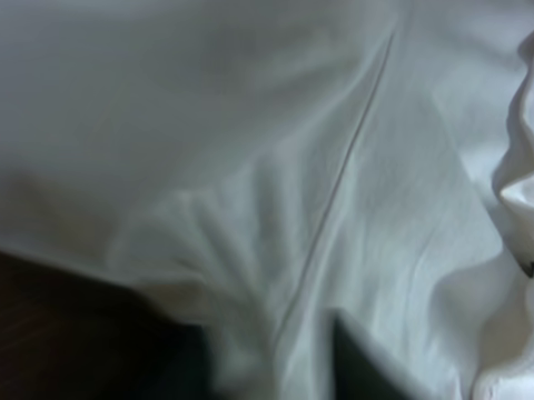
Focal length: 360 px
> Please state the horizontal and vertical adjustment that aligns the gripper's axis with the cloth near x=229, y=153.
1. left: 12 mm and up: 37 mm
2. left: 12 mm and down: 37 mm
1.
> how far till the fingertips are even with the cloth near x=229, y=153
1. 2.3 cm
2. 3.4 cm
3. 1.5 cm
2.
